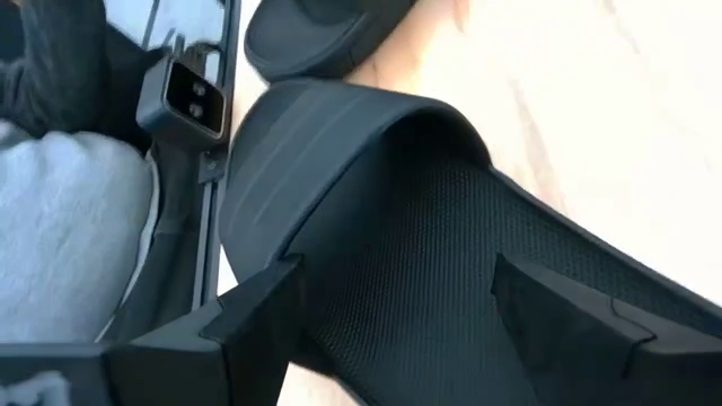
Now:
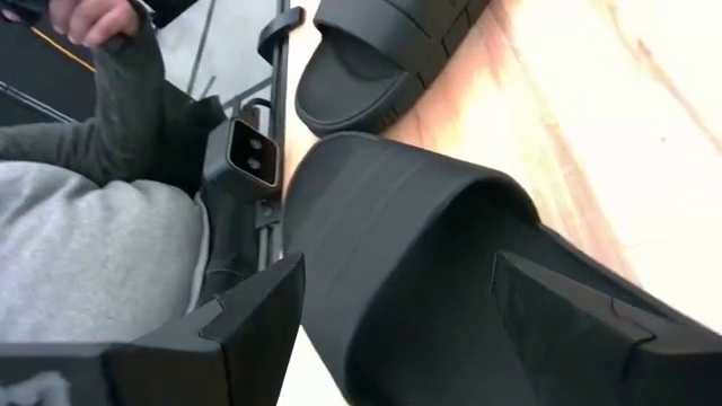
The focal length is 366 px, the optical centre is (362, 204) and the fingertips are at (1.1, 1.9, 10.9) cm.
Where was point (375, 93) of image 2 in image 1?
[331, 36]
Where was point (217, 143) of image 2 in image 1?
[152, 84]
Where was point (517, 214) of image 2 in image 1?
[465, 154]
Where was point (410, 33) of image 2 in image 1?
out of view
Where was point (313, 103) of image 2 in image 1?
[263, 45]
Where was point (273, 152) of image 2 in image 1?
[219, 101]
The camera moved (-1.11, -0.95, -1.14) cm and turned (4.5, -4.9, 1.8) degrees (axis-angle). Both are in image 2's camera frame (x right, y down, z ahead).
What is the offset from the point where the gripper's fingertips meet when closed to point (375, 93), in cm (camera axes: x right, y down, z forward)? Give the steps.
Match in image 1: (331, 36)
Lens distortion: small
Without the rotation = (331, 36) rotated by (-4.5, 4.9, -1.8) degrees = (358, 71)
Shift in y = 71 - 93 = -22 px
Pixels from centre = 71 - 204 = -133 px
Depth = (focal length * move down - pixels from centre * move ahead) / shift = (366 * (-0.95) - (-133) * (-1.14)) / (-22) = (-347.7 - 151.62) / (-22) = -499.32 / (-22) = 22.7 cm
Right of the camera = (x - centre x) * depth / focal length = (375 - 362) * 22.7 / 366 = 0.8 cm
Down from the camera = (y - centre y) * depth / focal length = (93 - 204) * 22.7 / 366 = -6.9 cm
Offset = (right, down, depth) - fingertips = (0.8, -6.9, 22.7) - (1.1, 1.9, 10.9) = (-0.3, -8.8, 11.8) cm
Would closing now pinch that exact spot? no
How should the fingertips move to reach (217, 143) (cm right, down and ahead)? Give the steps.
Match in image 1: (152, 84)
Lens distortion: small
Without the rotation = (152, 84) rotated by (-4.5, 4.9, -1.8) degrees = (193, 125)
Shift in x = 193 - 217 = -24 px
Pixels from centre = 193 - 362 = -169 px
Depth = (focal length * move right - pixels from centre * move ahead) / shift = (366 * (-1.11) - (-169) * (-1.14)) / (-24) = (-406.26 - 192.66) / (-24) = -598.92 / (-24) = 25.0 cm
Right of the camera = (x - centre x) * depth / focal length = (217 - 362) * 25.0 / 366 = -9.9 cm
Down from the camera = (y - centre y) * depth / focal length = (143 - 204) * 25.0 / 366 = -4.2 cm
Offset = (right, down, depth) - fingertips = (-9.9, -4.2, 25.0) - (1.1, 1.9, 10.9) = (-11.0, -6.1, 14.1) cm
Would closing now pinch that exact spot? no
